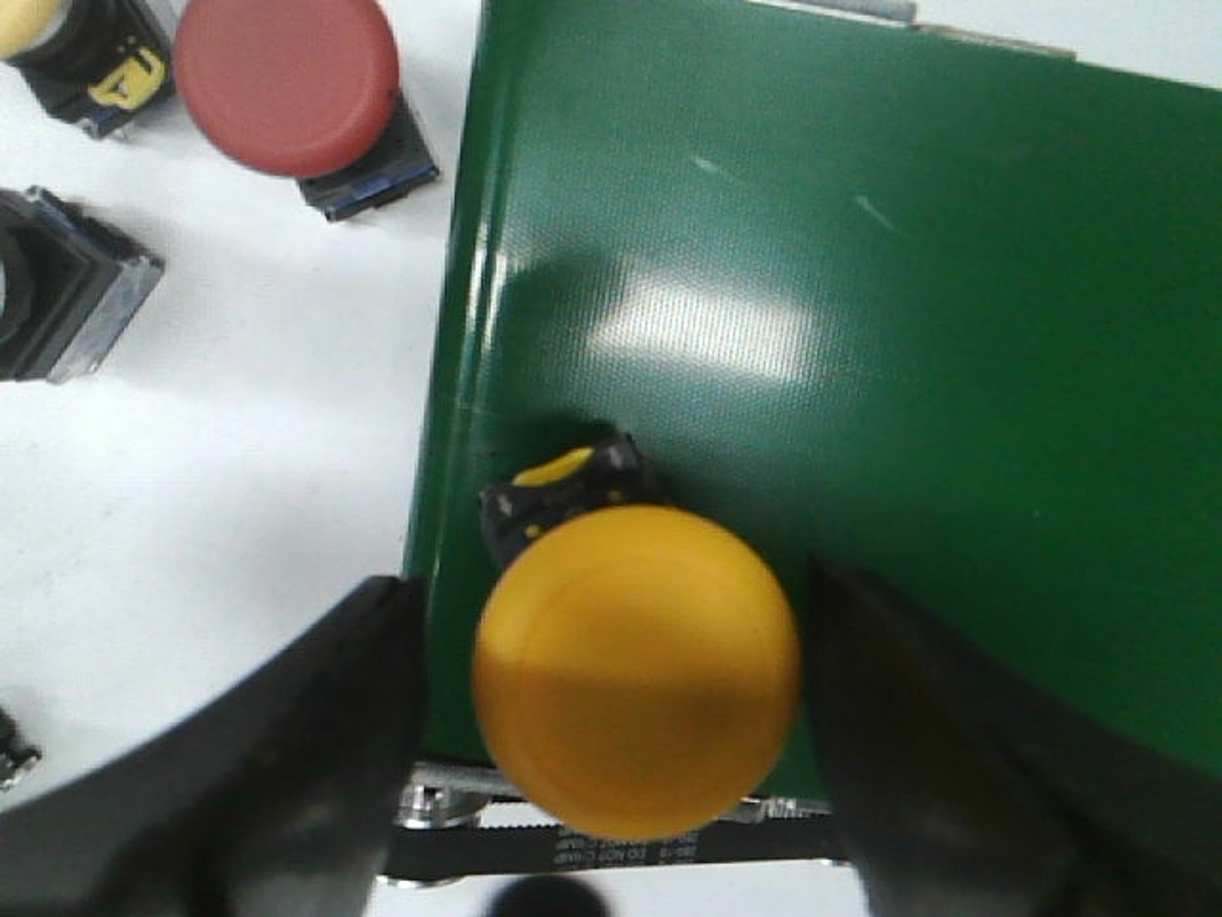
1. When the yellow button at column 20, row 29 is moved to the glossy round yellow push-button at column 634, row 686, does it go right or left in the photo?
right
2. To place the glossy round yellow push-button at the yellow button, would a person move it down or up in the picture?
up
3. Is the glossy round yellow push-button narrow enough for gripper fingers that max out at 9 centimetres?
yes
4. Which is it for the yellow button to reach the glossy round yellow push-button: farther from the camera, or closer to it?
closer
